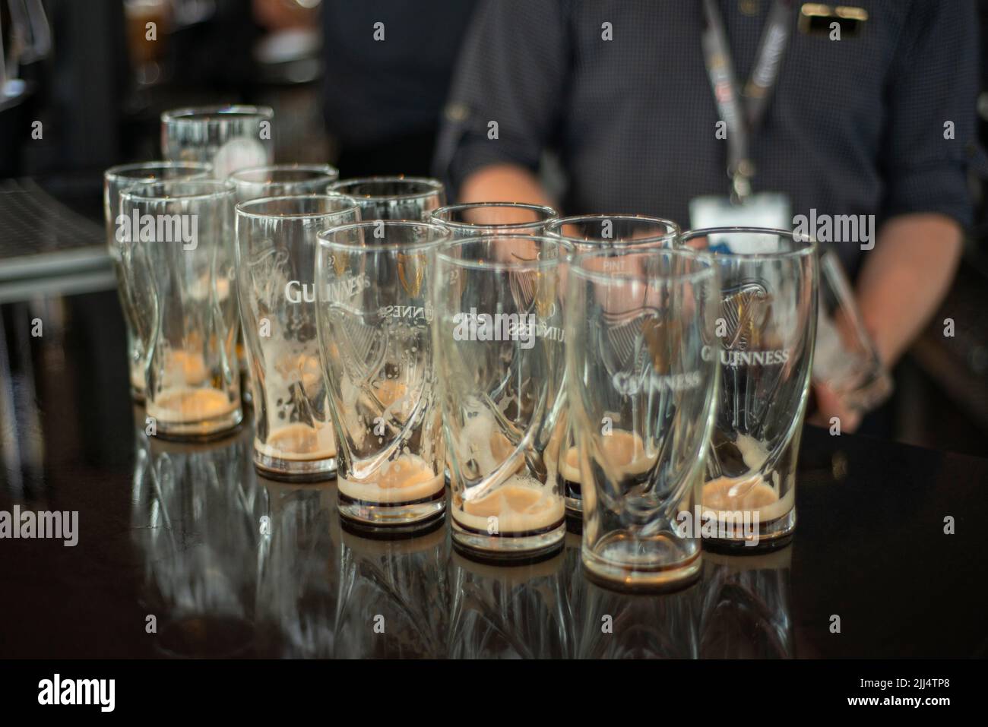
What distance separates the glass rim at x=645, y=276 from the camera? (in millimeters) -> roughly 902 mm
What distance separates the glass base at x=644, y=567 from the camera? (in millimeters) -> roughly 934 mm
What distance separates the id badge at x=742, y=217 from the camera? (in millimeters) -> roughly 1589 mm
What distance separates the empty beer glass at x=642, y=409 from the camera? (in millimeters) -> roughly 920 mm
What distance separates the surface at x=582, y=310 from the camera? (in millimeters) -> roughly 914 mm
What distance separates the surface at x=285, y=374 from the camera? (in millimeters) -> roughly 1055 mm
